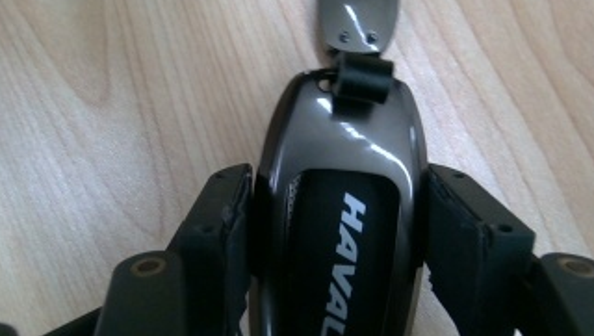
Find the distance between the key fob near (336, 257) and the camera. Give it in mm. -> ~84 millimeters
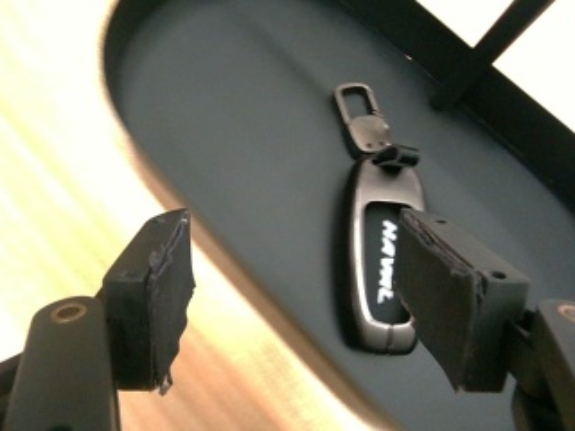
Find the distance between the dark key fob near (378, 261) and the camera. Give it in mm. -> ~173 millimeters
